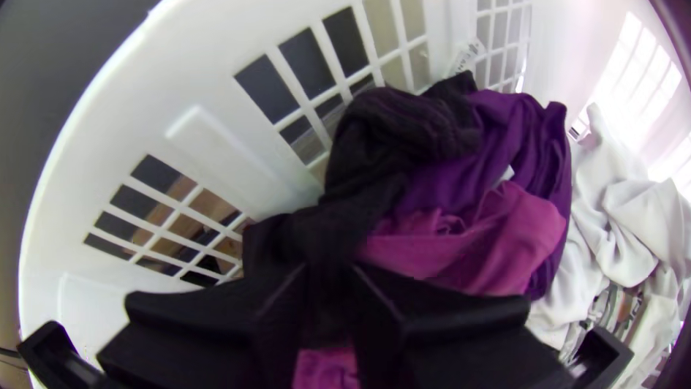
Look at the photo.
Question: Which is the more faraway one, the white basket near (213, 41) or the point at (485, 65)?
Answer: The point at (485, 65).

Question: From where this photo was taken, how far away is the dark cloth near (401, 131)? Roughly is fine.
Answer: Approximately 11 cm.

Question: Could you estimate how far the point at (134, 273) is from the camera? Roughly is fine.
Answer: Approximately 11 cm.

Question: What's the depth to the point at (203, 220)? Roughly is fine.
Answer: Approximately 12 cm.

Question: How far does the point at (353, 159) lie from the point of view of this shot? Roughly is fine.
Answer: Approximately 12 cm.

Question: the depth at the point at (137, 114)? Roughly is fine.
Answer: Approximately 7 cm.

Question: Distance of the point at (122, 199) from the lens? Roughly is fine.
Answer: Approximately 8 cm.

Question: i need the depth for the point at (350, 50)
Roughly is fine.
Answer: Approximately 10 cm.

